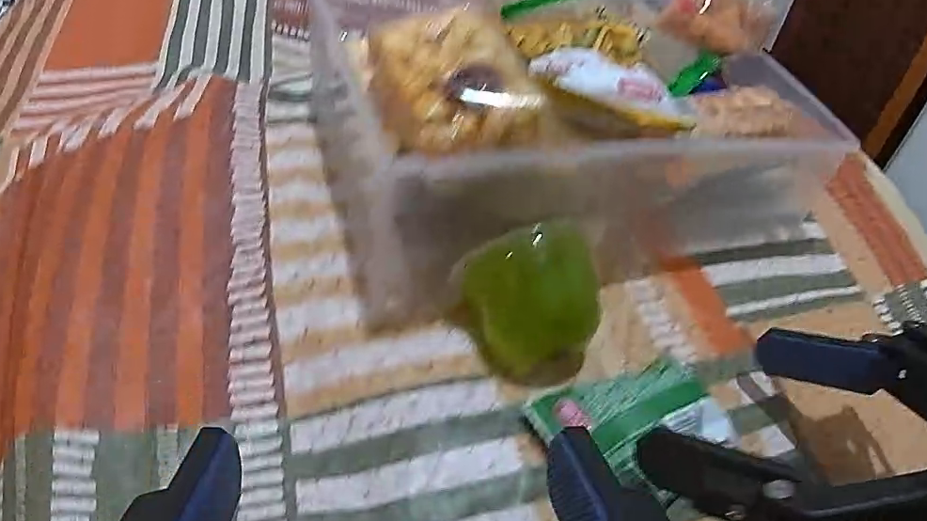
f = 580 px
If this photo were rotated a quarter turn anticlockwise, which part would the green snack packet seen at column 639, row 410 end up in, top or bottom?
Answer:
top
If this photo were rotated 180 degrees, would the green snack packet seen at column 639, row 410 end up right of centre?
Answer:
no
